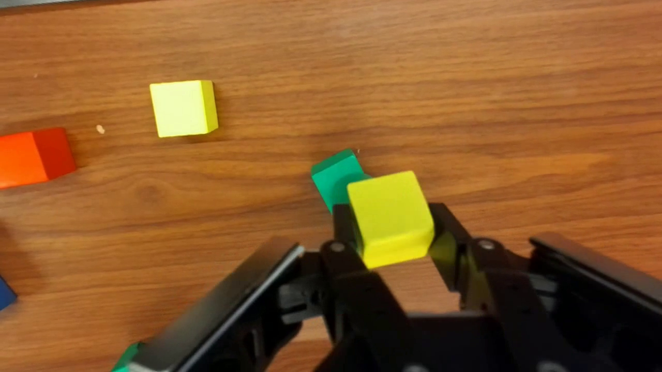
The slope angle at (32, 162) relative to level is 4°.
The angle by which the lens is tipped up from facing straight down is 15°.
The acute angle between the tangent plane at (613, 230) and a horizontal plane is 0°.
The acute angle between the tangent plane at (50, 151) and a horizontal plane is 88°.
